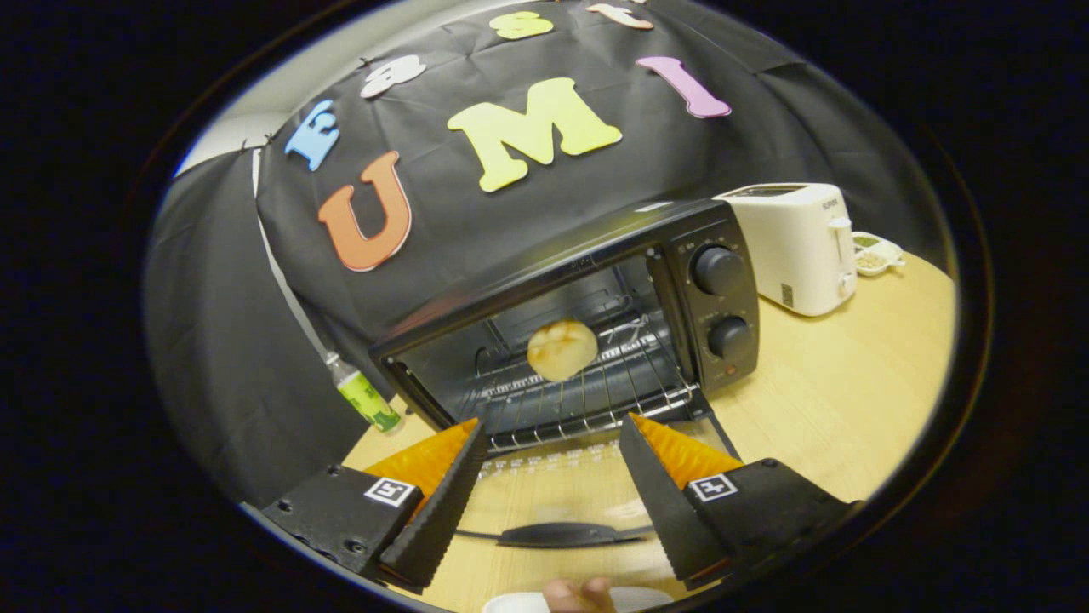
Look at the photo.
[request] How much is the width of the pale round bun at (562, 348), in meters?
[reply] I'd put it at 0.065 meters.
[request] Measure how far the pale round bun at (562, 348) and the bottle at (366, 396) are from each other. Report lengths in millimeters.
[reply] 356 millimeters
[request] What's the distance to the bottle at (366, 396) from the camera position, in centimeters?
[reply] I'd say 36.4 centimeters.
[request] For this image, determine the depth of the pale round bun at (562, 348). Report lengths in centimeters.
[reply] Estimated at 23.0 centimeters.
